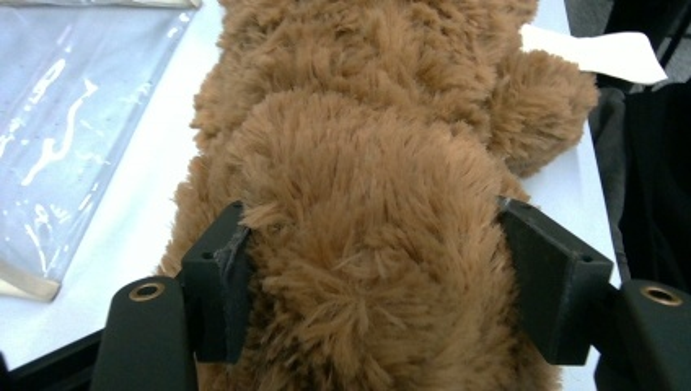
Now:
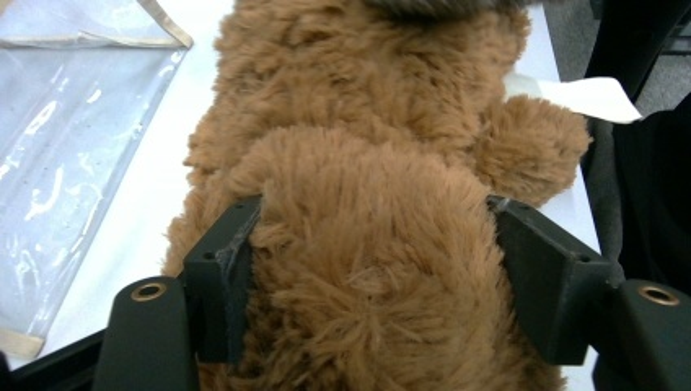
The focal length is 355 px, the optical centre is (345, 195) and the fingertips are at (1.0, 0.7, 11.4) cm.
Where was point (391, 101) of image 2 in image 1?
[399, 51]
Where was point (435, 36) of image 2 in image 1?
out of view
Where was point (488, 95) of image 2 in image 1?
[503, 45]
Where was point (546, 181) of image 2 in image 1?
[559, 138]
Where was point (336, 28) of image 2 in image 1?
out of view
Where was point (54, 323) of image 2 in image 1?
[69, 269]
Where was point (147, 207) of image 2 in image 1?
[157, 163]
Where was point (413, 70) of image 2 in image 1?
[422, 19]
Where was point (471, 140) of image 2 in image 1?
[485, 94]
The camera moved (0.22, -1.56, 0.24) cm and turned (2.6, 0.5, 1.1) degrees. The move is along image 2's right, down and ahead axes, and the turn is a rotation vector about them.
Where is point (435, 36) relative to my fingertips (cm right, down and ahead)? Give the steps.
Same point in image 1: out of view, so can't triangulate
Depth: about 12.5 cm
Right of the camera = (x - centre x) * depth / focal length = (435 - 345) * 12.5 / 355 = 3.2 cm
Down from the camera = (y - centre y) * depth / focal length = (36 - 195) * 12.5 / 355 = -5.6 cm
From the fingertips = (right, down, depth) - fingertips = (3.2, -5.6, 12.5) - (1.0, 0.7, 11.4) = (2.2, -6.3, 1.1) cm
Between the fingers? no
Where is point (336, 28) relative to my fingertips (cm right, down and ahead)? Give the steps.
Same point in image 1: out of view, so can't triangulate
Depth: about 12.0 cm
Right of the camera = (x - centre x) * depth / focal length = (336 - 345) * 12.0 / 355 = -0.3 cm
Down from the camera = (y - centre y) * depth / focal length = (28 - 195) * 12.0 / 355 = -5.6 cm
From the fingertips = (right, down, depth) - fingertips = (-0.3, -5.6, 12.0) - (1.0, 0.7, 11.4) = (-1.3, -6.3, 0.6) cm
Between the fingers? no
